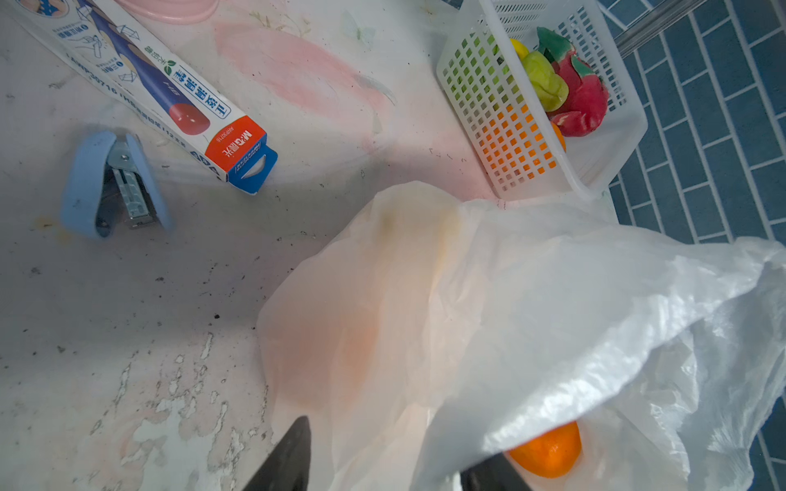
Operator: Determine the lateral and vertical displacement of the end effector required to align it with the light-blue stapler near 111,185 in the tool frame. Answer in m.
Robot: Move 0.173 meters to the left and 0.051 meters up.
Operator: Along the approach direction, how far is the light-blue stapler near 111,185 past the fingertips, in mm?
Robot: Still 115 millimeters.
